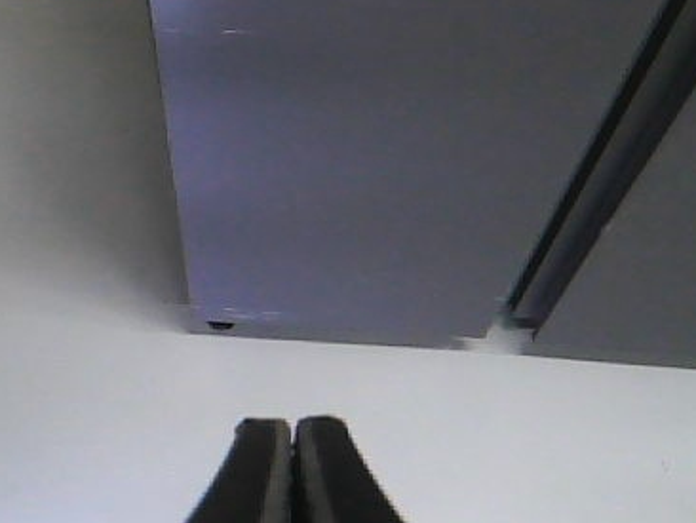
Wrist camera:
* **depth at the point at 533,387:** 119.6 cm
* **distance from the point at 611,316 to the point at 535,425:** 16.5 cm
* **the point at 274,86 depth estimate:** 76.8 cm
